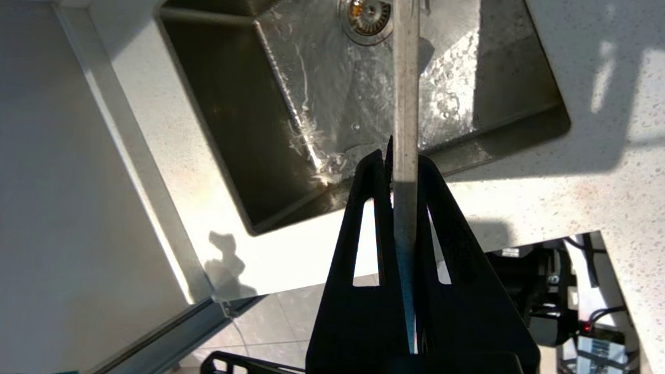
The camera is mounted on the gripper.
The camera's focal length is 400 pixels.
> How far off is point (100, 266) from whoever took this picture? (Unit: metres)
~0.711m
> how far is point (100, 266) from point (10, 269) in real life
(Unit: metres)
~0.121m
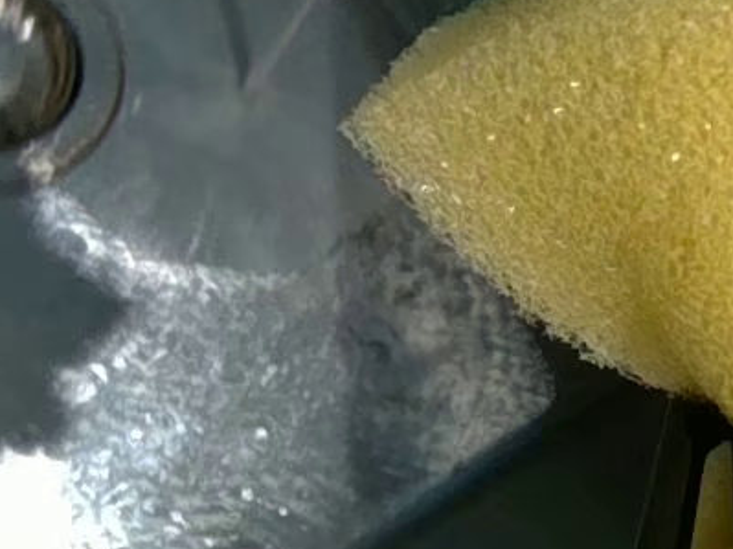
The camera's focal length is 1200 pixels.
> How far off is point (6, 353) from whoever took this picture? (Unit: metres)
~0.540m
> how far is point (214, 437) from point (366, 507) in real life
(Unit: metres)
~0.075m
